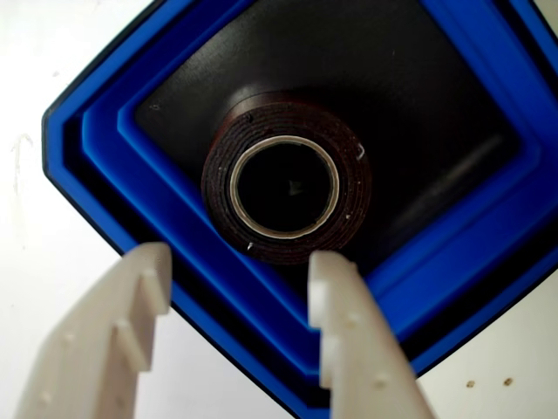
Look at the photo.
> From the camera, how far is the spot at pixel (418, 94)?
About 156 millimetres
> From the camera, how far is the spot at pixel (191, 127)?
About 164 millimetres
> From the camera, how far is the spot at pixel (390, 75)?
About 153 millimetres
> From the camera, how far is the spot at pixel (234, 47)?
About 150 millimetres
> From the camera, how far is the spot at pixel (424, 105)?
About 158 millimetres
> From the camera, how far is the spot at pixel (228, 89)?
About 157 millimetres
